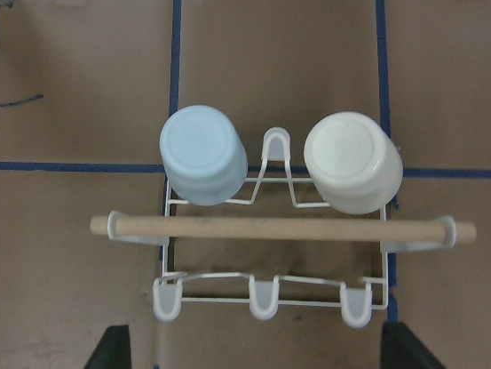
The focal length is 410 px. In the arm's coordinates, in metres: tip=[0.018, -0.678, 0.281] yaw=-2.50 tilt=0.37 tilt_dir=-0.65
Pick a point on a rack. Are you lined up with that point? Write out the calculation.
Rack: at (274, 301)
Spot straight below the gripper: (262, 314)
Offset right in the image ≈ 0.009 m
Offset up in the image ≈ 0.008 m
Image right, in the arm's axes = (cos(yaw), sin(yaw)) = (cos(-2.50), sin(-2.50)) = (-0.801, -0.598)
Image up, in the arm's axes = (-sin(yaw), cos(yaw)) = (0.598, -0.801)
Move = offset right × image right + offset up × image up = 0.009 × (-0.801, -0.598) + 0.008 × (0.598, -0.801) = (-0.002, -0.012) m
Goal = tip + move = (0.018, -0.678) + (-0.002, -0.012) = (0.016, -0.690) m
Distance to move = √((-0.002)² + (-0.012)²) = 0.012 m
Lined up (within 0.02 m)? 0.012 < 0.02, so yes
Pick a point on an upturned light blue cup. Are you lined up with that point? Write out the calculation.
Upturned light blue cup: at (201, 153)
Spot straight below the gripper: (262, 314)
Offset right in the image ≈ -0.039 m
Offset up in the image ≈ 0.114 m
Image right, in the arm's axes = (cos(yaw), sin(yaw)) = (cos(-2.50), sin(-2.50)) = (-0.801, -0.598)
Image up, in the arm's axes = (-sin(yaw), cos(yaw)) = (0.598, -0.801)
Move = offset right × image right + offset up × image up = -0.039 × (-0.801, -0.598) + 0.114 × (0.598, -0.801) = (0.099, -0.068) m
Goal = tip + move = (0.018, -0.678) + (0.099, -0.068) = (0.117, -0.746) m
Distance to move = √(0.099² + (-0.068)²) = 0.120 m
Lined up (within 0.02 m)? 0.120 ≥ 0.02, so no
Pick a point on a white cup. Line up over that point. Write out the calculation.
White cup: at (352, 163)
Spot straight below the gripper: (262, 314)
Offset right in the image ≈ 0.069 m
Offset up in the image ≈ 0.102 m
Image right, in the arm's axes = (cos(yaw), sin(yaw)) = (cos(-2.50), sin(-2.50)) = (-0.801, -0.598)
Image up, in the arm's axes = (-sin(yaw), cos(yaw)) = (0.598, -0.801)
Move = offset right × image right + offset up × image up = 0.069 × (-0.801, -0.598) + 0.102 × (0.598, -0.801) = (0.006, -0.123) m
Goal = tip + move = (0.018, -0.678) + (0.006, -0.123) = (0.024, -0.801) m
Distance to move = √(0.006² + (-0.123)²) = 0.123 m
Lined up to begin with (within 0.02 m)? 0.123 ≥ 0.02, so no
